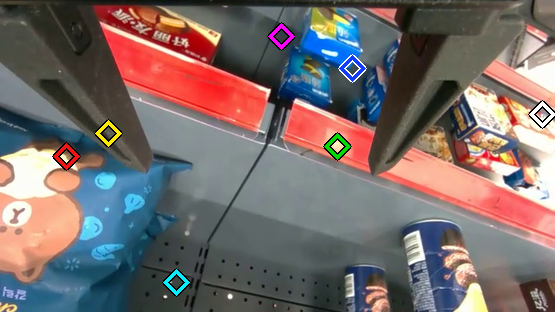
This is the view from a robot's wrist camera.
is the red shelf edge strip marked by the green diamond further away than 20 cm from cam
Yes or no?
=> yes
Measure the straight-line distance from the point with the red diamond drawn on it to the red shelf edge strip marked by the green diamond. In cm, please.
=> about 24.6 cm
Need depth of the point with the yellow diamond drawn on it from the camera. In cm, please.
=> about 9.7 cm
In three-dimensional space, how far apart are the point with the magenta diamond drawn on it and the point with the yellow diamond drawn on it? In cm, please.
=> about 58.0 cm
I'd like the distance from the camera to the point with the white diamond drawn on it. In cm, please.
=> about 68.1 cm
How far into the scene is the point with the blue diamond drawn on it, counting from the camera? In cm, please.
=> about 64.2 cm
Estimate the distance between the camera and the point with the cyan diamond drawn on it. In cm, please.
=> about 42.6 cm
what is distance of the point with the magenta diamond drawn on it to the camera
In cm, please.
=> about 61.4 cm
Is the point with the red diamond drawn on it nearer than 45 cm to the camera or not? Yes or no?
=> yes
